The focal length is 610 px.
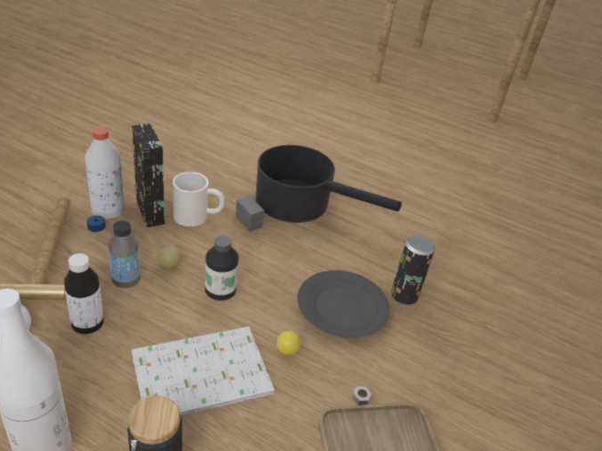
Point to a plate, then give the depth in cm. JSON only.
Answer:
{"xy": [343, 303], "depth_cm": 113.3}

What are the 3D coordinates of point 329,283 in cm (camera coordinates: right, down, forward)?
(5.4, 11.1, 116.4)

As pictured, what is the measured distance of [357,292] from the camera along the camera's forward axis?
3.806ft

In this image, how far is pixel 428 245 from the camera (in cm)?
108.9

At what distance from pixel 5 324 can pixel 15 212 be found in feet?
2.101

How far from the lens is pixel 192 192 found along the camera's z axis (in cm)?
120.8

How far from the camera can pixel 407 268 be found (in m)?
1.102

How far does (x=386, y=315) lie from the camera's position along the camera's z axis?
1.107 metres

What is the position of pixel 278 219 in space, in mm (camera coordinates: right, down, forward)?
(-50, -13, 1315)

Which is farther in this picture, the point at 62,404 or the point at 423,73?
the point at 423,73

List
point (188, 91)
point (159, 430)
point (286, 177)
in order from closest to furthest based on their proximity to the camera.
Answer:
point (159, 430)
point (286, 177)
point (188, 91)

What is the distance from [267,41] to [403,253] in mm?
1242

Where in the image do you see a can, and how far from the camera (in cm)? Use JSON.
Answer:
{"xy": [412, 269], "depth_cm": 109.7}

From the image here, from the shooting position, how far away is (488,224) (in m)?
1.395

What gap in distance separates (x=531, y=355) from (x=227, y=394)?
21.60 inches

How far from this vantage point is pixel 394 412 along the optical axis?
959 millimetres

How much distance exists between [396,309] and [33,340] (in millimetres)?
662

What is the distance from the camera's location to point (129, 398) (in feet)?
3.021

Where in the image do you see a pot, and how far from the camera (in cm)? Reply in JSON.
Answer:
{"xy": [303, 174], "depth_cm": 142.4}

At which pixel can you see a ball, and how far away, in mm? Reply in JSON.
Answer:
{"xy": [169, 258], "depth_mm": 1126}
